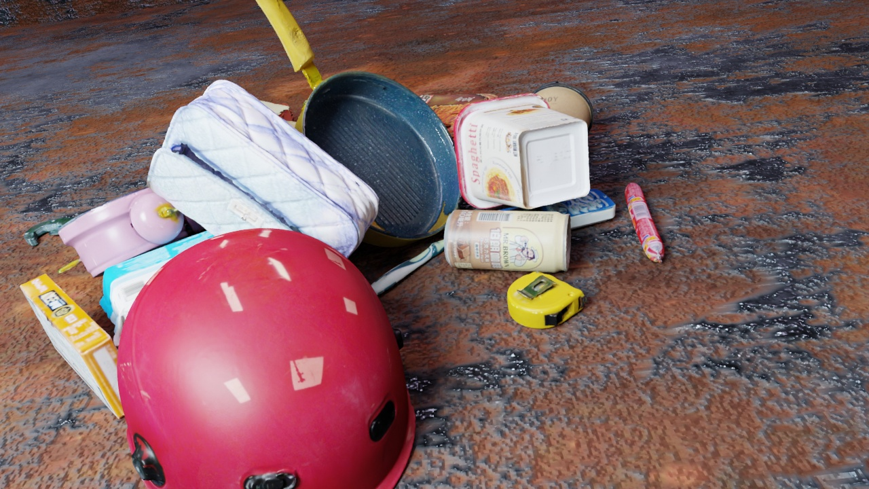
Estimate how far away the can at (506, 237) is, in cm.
60.3
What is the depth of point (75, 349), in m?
0.520
